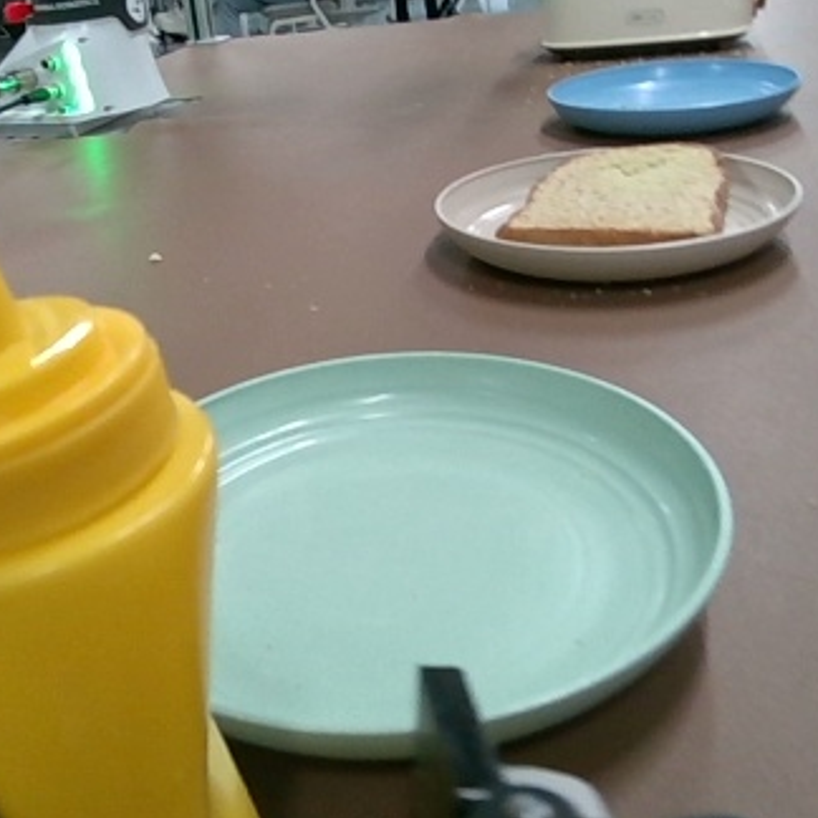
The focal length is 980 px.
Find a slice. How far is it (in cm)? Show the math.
Location: (627, 195)
Opposite edges: (529, 201), (728, 190)
Size in pixels = sqrt((728 - 529)**2 + (201 - 190)**2) = 199 px
True size ~ 10.8 cm
Depth = focal length * true size / size in pixels = 980 * 10.8 / 199 = 53.2 cm
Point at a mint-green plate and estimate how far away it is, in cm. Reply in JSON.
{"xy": [503, 518], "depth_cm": 31.7}
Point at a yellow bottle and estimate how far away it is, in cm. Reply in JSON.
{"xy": [26, 460], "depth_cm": 7.6}
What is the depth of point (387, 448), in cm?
36.3
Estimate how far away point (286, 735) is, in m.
0.216
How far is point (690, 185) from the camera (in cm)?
55.1
